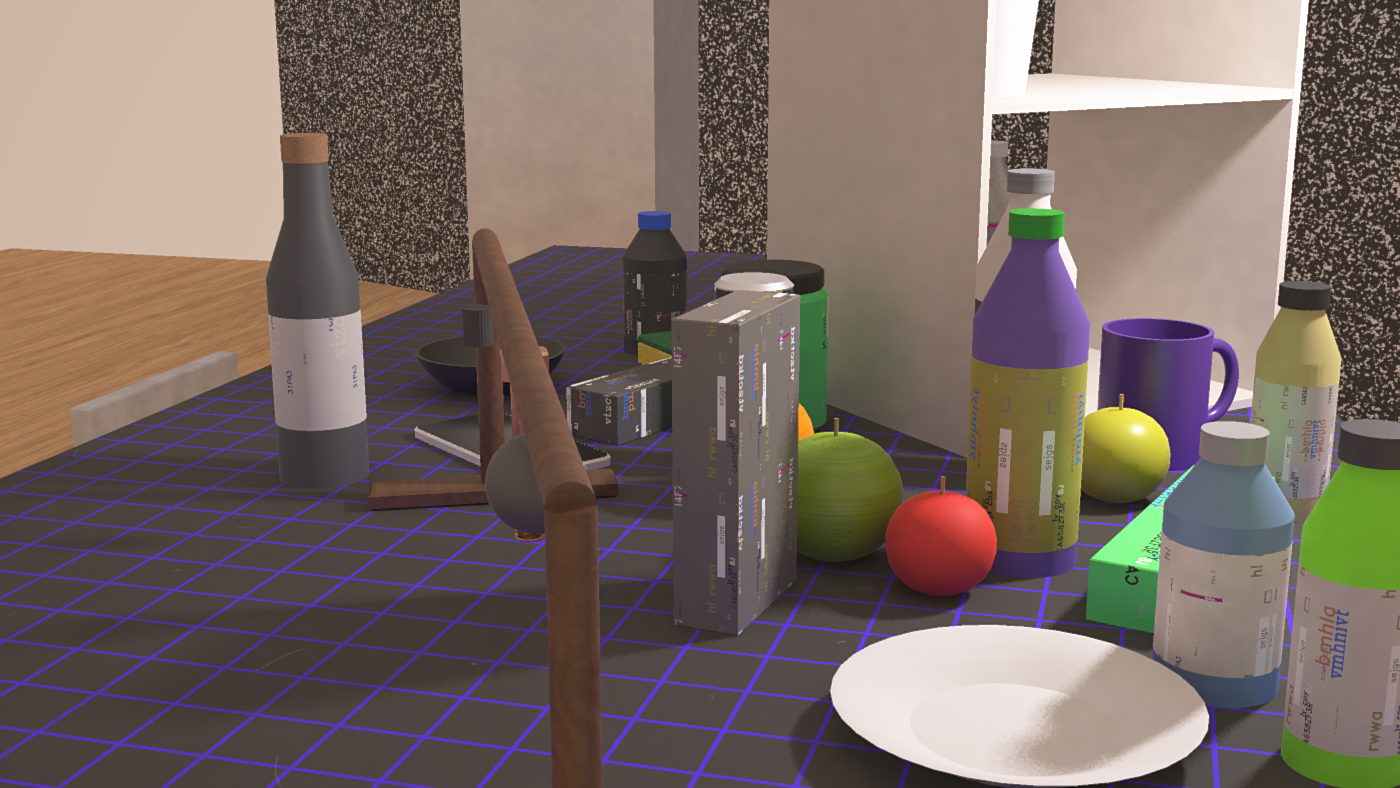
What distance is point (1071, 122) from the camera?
142.7 cm

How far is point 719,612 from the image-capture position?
822mm

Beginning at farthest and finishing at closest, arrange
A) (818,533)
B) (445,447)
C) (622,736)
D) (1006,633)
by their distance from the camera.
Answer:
1. (445,447)
2. (818,533)
3. (1006,633)
4. (622,736)

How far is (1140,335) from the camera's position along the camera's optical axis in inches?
45.26

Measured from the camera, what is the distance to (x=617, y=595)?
877 mm

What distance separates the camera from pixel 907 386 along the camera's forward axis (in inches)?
46.57

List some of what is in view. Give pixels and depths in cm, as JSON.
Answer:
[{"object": "bottle", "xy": [1298, 393], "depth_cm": 97.6}]

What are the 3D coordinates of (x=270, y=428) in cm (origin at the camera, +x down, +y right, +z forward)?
(2.6, -32.6, 121.1)

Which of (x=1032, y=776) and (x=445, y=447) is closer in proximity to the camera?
(x=1032, y=776)

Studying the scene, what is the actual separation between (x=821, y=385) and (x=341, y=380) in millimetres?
352

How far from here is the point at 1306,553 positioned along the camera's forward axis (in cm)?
66.3

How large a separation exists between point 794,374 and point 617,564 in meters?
0.160

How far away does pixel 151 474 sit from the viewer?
3.598 feet

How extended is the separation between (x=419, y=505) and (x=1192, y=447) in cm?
52.6

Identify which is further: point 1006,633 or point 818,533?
point 818,533

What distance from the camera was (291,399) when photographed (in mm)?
1052

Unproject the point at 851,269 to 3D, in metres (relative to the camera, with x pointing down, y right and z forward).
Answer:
(-0.096, 0.116, 1.226)

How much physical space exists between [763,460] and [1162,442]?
1.037ft
